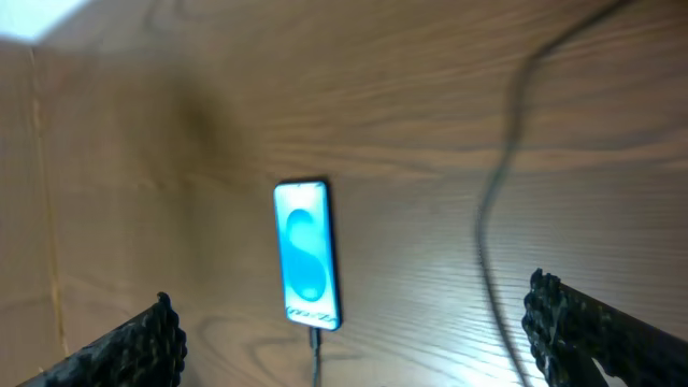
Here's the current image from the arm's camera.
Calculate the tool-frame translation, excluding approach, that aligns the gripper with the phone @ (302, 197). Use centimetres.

The gripper should go 4.2 centimetres left and 8.7 centimetres down.

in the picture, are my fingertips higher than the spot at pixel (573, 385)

Yes.

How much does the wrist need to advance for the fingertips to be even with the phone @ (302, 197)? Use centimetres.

That'd be 26.1 centimetres.

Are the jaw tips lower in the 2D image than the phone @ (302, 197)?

Yes.

